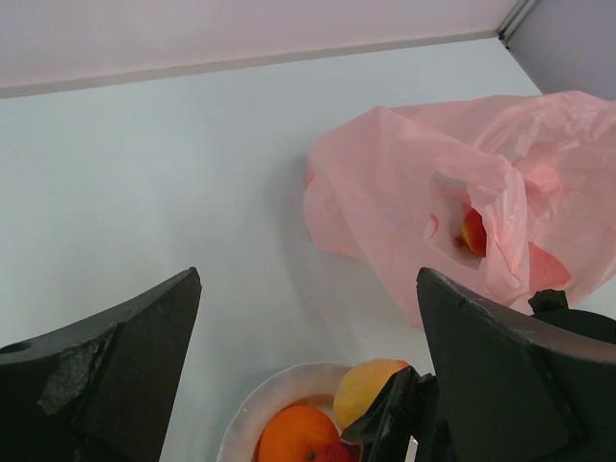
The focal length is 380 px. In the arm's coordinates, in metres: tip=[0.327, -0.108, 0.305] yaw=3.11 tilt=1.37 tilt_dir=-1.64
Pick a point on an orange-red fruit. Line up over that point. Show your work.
Orange-red fruit: at (298, 435)
Spot straight below the gripper: (250, 375)
Error right in the image ~ 0.040 m
Error up in the image ~ -0.057 m
Image right, in the arm's axes = (cos(yaw), sin(yaw)) = (cos(3.11), sin(3.11)) = (-1.000, 0.032)
Image up, in the arm's axes = (-sin(yaw), cos(yaw)) = (-0.032, -1.000)
Move = error right * image right + error up * image up = 0.040 * (-1.000, 0.032) + (-0.057) * (-0.032, -1.000) = (-0.038, 0.058) m
Goal = tip + move = (0.327, -0.108) + (-0.038, 0.058) = (0.289, -0.050) m
Length of the move = sqrt((-0.038)**2 + 0.058**2) = 0.069 m
Already lined up (within 0.02 m)? 0.069 >= 0.02, so no
